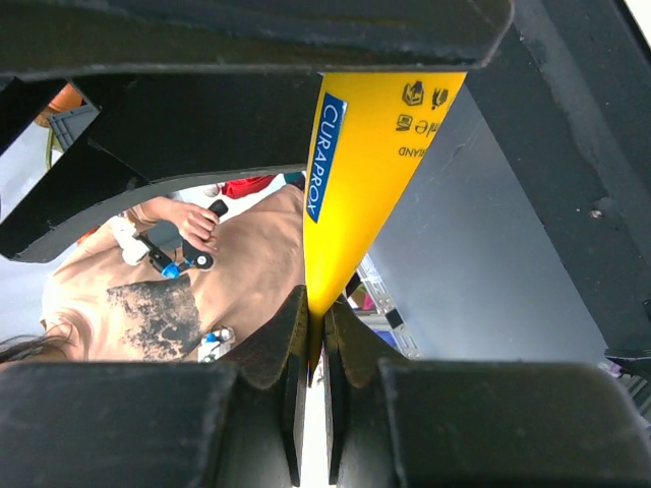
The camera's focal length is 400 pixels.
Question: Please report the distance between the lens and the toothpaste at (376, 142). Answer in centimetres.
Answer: 9.3 cm

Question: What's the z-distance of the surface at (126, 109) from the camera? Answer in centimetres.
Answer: 11.9 cm

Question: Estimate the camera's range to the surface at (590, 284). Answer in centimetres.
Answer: 36.2 cm

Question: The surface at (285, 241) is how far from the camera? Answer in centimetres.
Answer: 96.5 cm

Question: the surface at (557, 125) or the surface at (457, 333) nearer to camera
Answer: the surface at (557, 125)

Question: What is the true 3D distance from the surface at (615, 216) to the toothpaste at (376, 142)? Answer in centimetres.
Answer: 31.3 cm

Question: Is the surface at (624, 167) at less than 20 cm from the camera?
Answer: no

